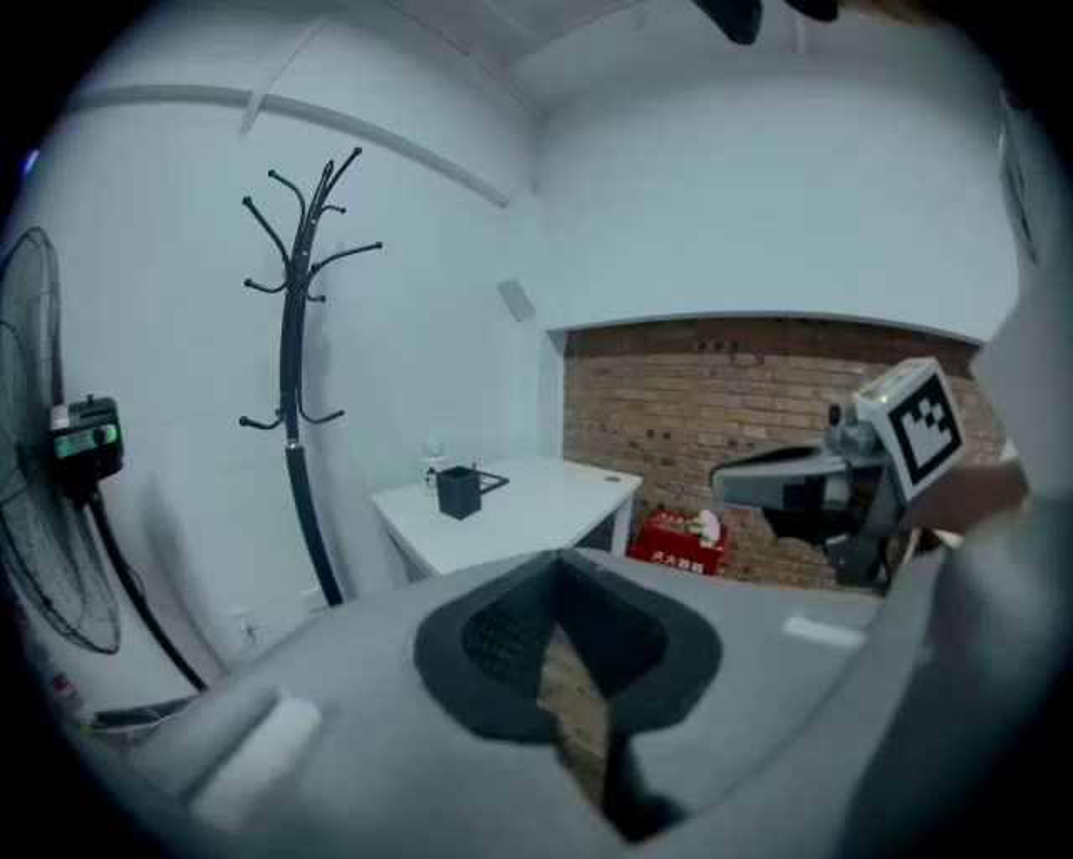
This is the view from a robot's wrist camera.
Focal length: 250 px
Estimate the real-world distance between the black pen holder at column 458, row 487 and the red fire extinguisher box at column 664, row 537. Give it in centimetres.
about 82.3 cm
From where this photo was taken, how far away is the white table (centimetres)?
about 73.7 cm
